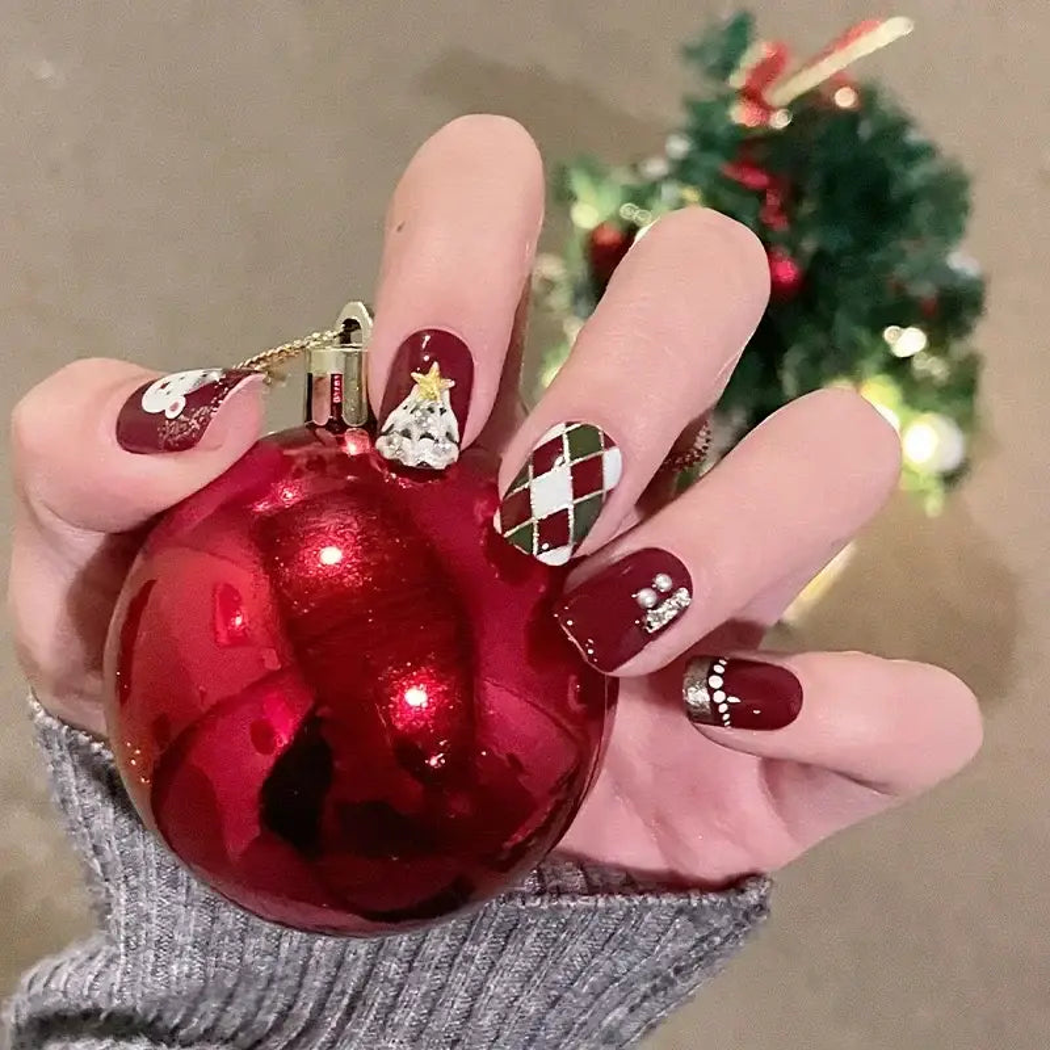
How long is the gold ornament cap at 340,373, measured along its longest visible side?
approximately 1.7 centimeters
What's the grasp width for the gold ornament cap at 340,373?
approximately 0.8 centimeters
